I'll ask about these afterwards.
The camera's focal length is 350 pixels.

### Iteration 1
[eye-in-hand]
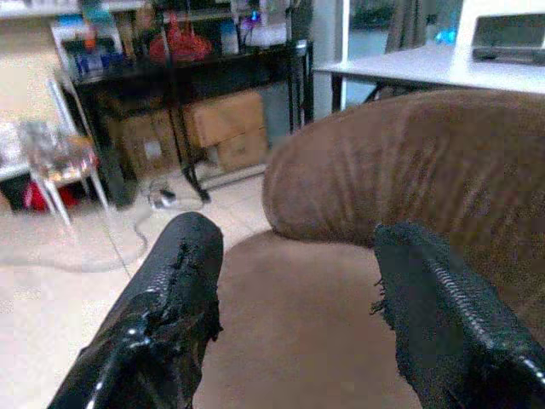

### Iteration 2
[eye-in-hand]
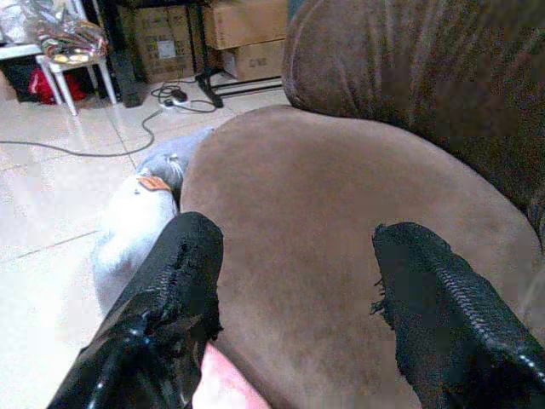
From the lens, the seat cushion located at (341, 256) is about 418 millimetres away.
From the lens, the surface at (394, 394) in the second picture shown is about 313 millimetres away.
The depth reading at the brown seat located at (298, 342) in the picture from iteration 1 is 591 millimetres.
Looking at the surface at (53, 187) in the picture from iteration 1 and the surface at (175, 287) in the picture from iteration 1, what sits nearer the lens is the surface at (175, 287) in the picture from iteration 1.
